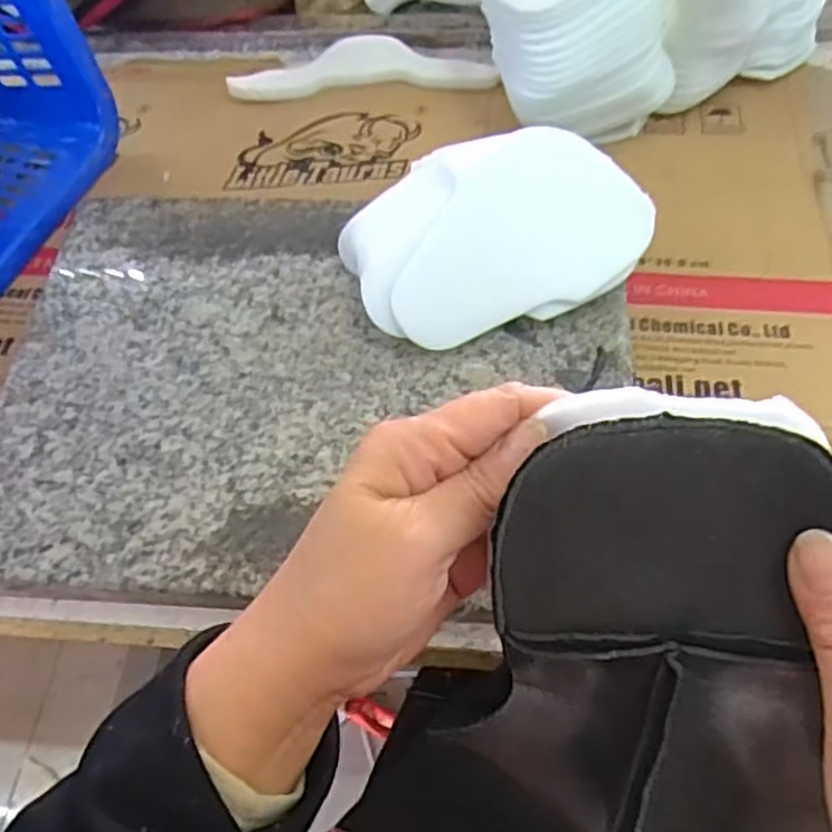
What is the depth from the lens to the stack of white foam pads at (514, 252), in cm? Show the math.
Edge pixels: (360, 295), (655, 206)
True size parallel to the image plane ≈ 19.5 cm
Size in the image = √((655 - 360)² + (295 - 206)²) = 308 px
Focal length ≈ 750 px
Depth = focal length · true size / size in the image = 750 · 19.5 / 308 = 47.5 cm
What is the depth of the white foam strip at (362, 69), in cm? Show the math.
Edge pixels: (226, 79), (492, 64)
True size parallel to the image plane ≈ 23.5 cm
Size in the image = √((492 - 226)² + (79 - 64)²) = 266 px
Depth = focal length · true size / size in the image = 750 · 23.5 / 266 = 66.3 cm
